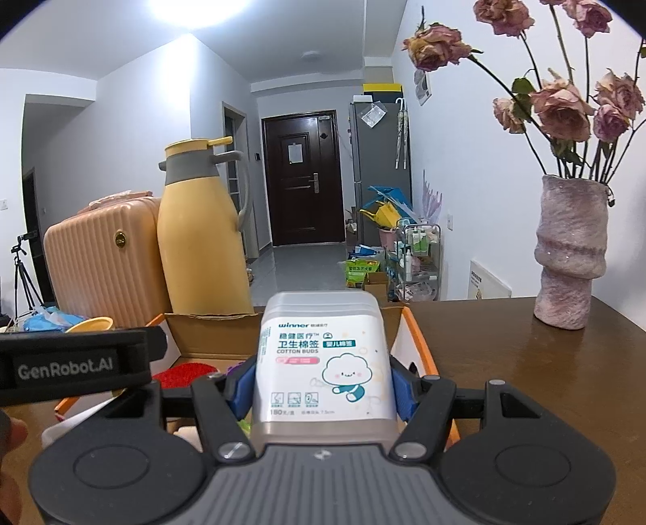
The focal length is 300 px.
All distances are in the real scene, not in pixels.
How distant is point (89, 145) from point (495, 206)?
3784mm

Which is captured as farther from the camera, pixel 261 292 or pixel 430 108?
pixel 261 292

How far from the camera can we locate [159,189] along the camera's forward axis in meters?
2.436

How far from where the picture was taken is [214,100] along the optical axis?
103.72 inches

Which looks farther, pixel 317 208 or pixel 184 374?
pixel 317 208

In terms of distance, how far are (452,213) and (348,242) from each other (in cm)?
238.4

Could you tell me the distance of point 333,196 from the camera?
4325 millimetres

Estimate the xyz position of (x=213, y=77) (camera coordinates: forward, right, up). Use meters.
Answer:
(2.517, -1.212, 2.354)

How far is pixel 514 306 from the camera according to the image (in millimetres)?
472

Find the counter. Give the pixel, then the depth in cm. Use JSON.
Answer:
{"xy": [525, 364], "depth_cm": 31.6}

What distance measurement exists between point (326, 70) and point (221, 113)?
1.748 m

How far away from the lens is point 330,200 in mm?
4354

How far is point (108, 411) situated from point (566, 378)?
0.420 metres

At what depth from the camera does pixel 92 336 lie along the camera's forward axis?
0.227ft

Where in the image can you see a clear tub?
(323,364)

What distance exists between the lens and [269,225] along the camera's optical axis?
4585 mm

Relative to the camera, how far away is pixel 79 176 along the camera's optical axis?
2431 millimetres

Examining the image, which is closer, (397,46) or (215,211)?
(215,211)

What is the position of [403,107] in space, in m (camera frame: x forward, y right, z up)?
(2.413, 0.761, 1.764)
